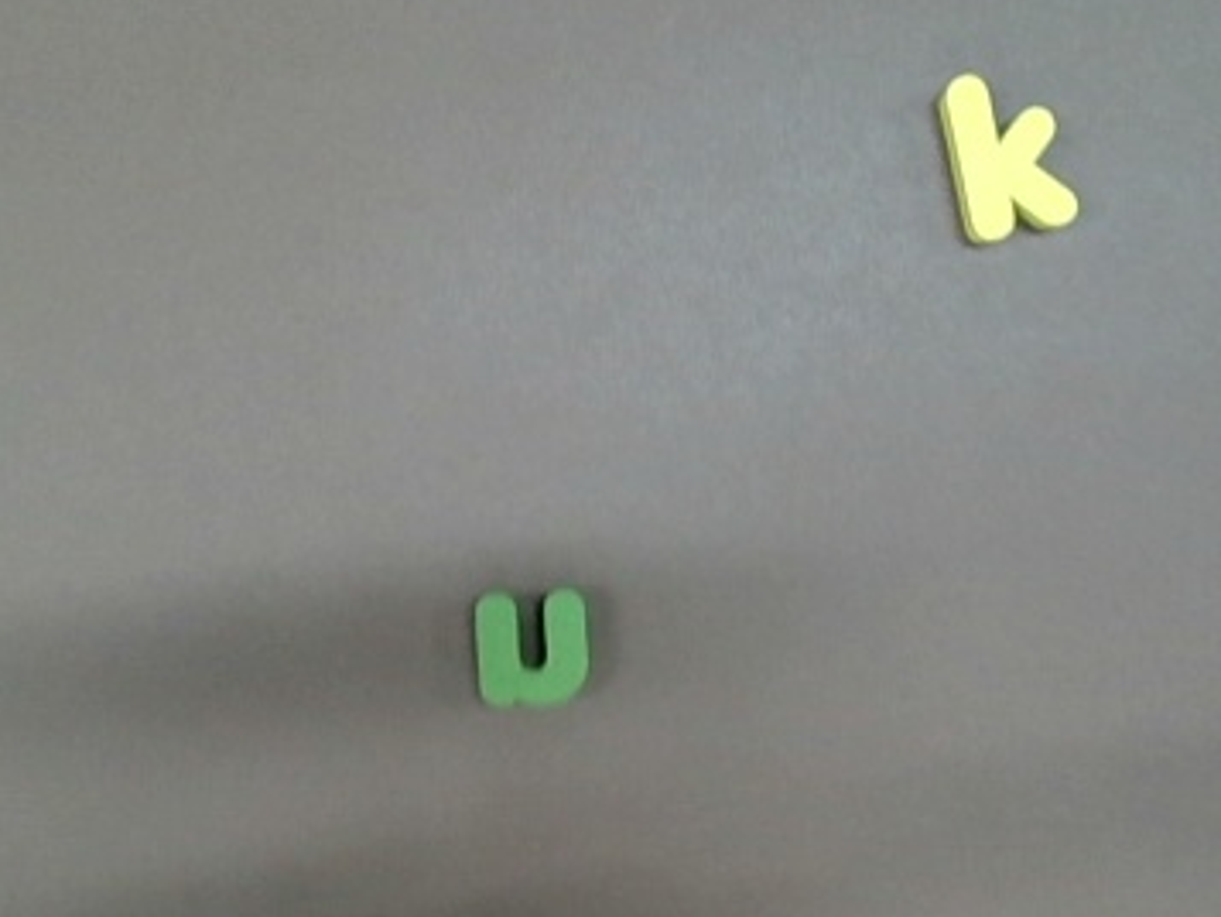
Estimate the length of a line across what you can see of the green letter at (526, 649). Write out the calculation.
Real size ≈ 2.3 cm
Opposite edges: (476, 652), (585, 646)
Size in pixels = √((585 - 476)² + (652 - 646)²) = 109 px
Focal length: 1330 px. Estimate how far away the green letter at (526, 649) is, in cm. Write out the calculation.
Depth = focal length × real size / size in pixels = 1330 × 2.3 / 109 = 28.1 cm
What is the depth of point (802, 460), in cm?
28.2
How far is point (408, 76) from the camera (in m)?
0.273
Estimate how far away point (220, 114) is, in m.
0.273
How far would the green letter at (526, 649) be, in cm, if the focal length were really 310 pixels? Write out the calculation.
Depth = focal length × real size / size in pixels = 310 × 2.3 / 109 = 6.5 cm
